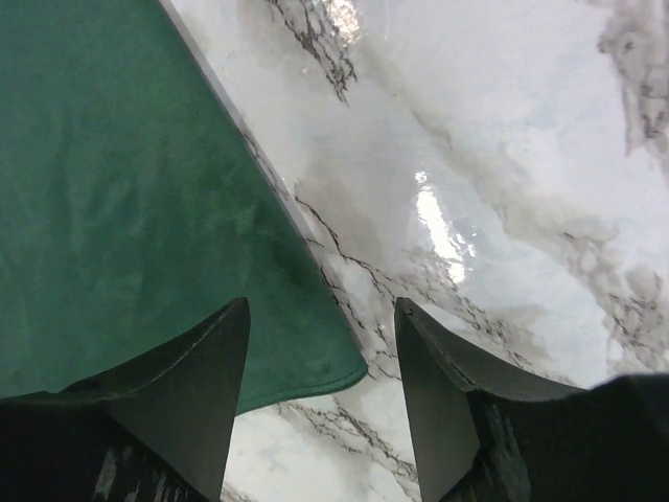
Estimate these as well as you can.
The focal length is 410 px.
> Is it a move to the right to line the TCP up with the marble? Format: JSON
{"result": true}
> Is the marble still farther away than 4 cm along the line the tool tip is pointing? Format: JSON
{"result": true}
